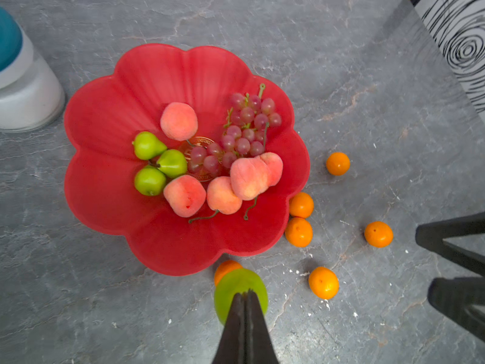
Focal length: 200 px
Input: If the camera swivels sideways, in which direction, right or left, does the orange seen at x=323, y=281 get centred before it is lost?
Output: right
Input: Would someone be mistaken to describe the orange seen at x=323, y=281 as bigger than the red fruit bowl seen at x=117, y=105?
Output: yes
